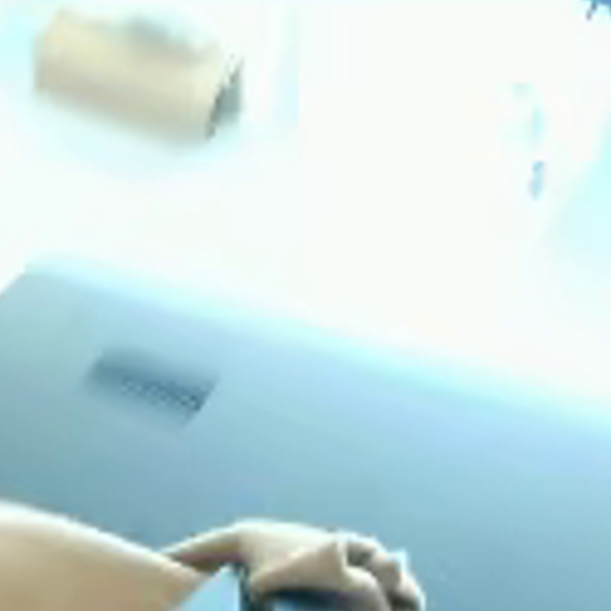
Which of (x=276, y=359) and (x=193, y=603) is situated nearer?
(x=193, y=603)

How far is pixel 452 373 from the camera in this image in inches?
46.74

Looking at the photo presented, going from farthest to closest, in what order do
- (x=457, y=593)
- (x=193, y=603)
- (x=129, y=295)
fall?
(x=129, y=295) > (x=457, y=593) > (x=193, y=603)

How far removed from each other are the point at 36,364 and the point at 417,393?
387 millimetres

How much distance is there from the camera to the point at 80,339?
116.3 centimetres

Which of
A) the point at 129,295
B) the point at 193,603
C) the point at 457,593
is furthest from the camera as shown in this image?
the point at 129,295

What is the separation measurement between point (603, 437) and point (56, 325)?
57.1 centimetres

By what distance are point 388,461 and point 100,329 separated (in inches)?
13.61

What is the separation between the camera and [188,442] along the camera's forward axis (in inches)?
40.94

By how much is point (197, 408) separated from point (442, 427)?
24.0cm

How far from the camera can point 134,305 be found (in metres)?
1.229

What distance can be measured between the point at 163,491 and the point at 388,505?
201mm

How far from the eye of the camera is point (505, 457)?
3.524ft

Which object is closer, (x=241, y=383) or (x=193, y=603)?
(x=193, y=603)

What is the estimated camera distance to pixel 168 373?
1.128 m

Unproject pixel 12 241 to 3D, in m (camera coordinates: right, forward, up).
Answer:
(-0.346, 1.325, 0.076)

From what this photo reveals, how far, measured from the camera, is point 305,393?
1.126 meters

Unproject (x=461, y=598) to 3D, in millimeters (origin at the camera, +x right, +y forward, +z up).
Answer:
(129, 904, -239)

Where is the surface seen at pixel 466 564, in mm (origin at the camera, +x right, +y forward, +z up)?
(137, 941, -219)

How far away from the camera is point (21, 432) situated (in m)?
1.021

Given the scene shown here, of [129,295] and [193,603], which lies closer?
[193,603]

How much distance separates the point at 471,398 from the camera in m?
1.152

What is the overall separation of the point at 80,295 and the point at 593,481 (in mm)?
575
